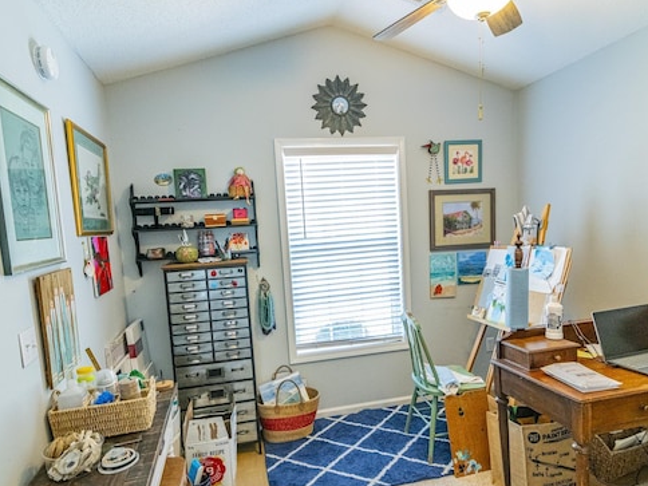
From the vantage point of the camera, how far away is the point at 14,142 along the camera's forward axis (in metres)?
1.36

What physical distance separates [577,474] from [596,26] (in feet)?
7.68

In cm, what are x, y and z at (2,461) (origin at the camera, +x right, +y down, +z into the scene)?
(-93, 63, 110)

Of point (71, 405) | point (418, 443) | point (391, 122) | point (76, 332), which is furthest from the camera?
point (391, 122)

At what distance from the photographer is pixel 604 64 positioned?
2560 mm

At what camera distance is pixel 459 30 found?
2.66 metres

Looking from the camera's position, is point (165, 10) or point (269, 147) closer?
point (165, 10)

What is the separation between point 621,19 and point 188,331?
10.1 feet

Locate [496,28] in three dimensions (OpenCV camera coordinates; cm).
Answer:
(76, -94, 185)

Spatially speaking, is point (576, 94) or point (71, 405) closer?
point (71, 405)

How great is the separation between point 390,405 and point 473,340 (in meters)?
0.90

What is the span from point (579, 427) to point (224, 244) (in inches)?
90.4

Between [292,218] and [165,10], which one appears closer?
[165,10]

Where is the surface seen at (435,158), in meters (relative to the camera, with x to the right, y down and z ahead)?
(0.88, -0.66, 3.23)

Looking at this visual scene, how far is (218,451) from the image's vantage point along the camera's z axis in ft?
7.15

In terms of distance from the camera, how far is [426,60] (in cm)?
320

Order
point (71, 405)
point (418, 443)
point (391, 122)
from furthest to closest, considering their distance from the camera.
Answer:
point (391, 122)
point (418, 443)
point (71, 405)

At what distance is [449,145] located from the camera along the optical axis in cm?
325

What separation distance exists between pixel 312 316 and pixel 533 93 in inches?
95.1

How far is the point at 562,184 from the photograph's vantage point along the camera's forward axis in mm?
2939

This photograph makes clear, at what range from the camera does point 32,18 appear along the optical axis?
1.63 metres

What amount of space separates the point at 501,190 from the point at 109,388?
3.13 meters

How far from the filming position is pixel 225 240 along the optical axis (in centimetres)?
289
